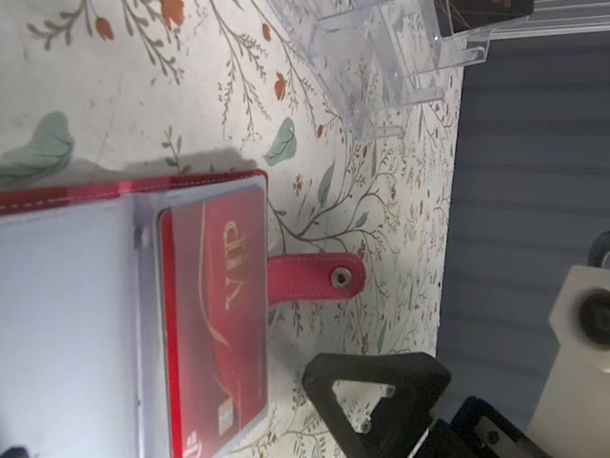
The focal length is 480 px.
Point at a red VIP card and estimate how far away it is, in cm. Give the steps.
Position in the image: (212, 237)
Edges: (211, 199), (221, 451)
Span in pixels = √((221 - 211)² + (451 - 199)²) = 252 px
True span ≈ 8.6 cm
Depth = focal length · true span / span in pixels = 480 · 8.6 / 252 = 16.4 cm
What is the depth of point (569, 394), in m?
0.185
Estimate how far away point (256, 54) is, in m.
0.200
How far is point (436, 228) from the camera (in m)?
0.622
